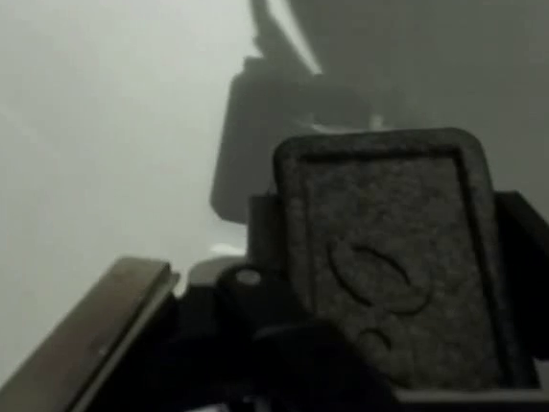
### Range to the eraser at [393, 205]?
6.5 in

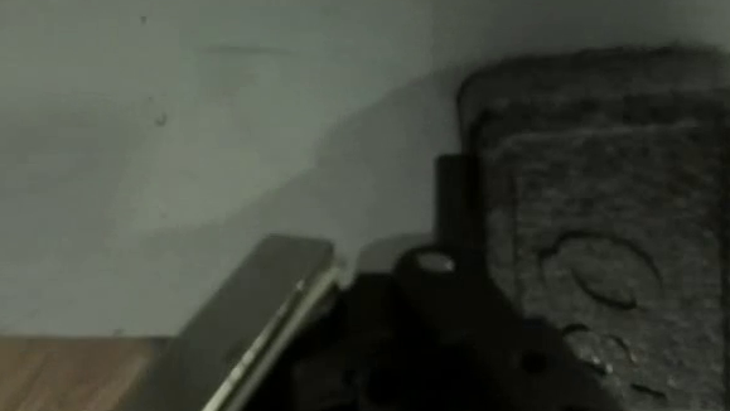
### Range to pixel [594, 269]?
6.0 in

